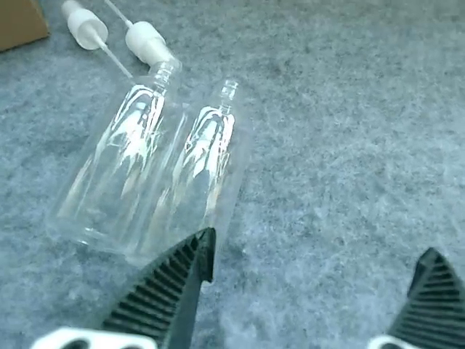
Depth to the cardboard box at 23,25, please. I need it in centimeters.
roughly 23.1 cm

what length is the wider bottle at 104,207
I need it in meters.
roughly 0.119 m

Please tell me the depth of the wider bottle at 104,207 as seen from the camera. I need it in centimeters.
roughly 17.5 cm

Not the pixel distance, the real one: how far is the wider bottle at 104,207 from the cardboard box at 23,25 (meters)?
roughly 0.159 m

